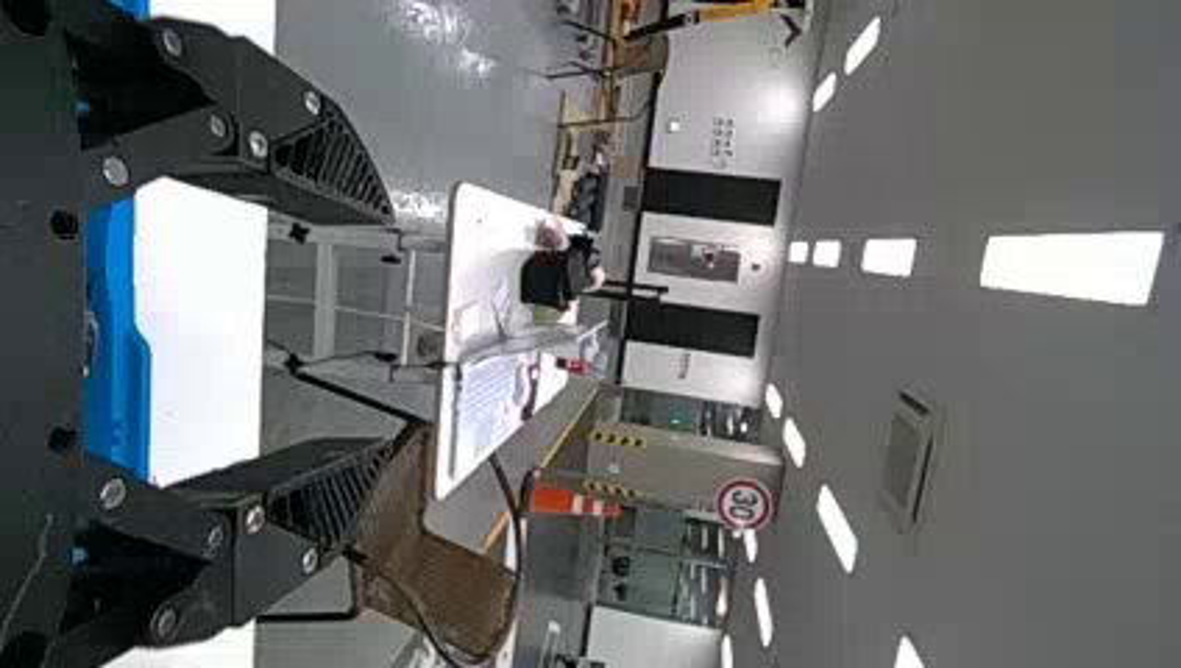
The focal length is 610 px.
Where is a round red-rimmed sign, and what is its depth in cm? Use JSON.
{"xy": [745, 494], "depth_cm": 505.7}
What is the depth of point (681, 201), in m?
9.485
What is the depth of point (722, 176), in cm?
938.0
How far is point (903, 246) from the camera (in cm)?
454.1
